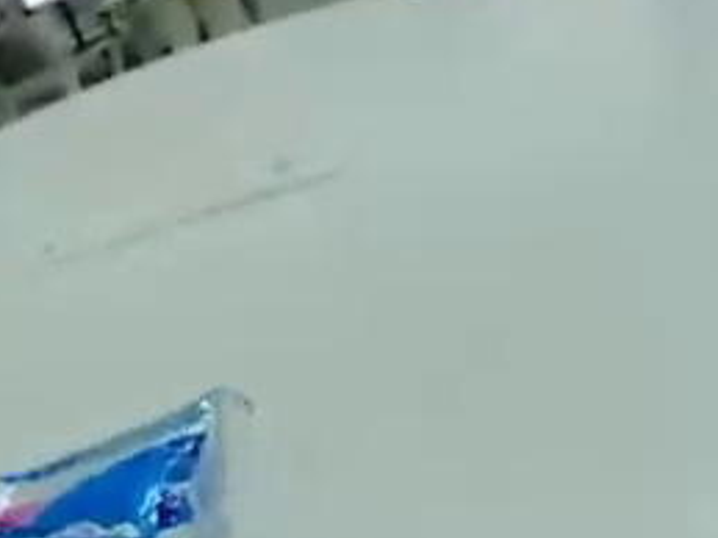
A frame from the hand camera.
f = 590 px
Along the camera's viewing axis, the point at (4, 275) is 42.1 centimeters out.
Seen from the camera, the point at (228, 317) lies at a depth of 31.4 centimeters.
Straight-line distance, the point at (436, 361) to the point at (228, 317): 12.0 centimeters.
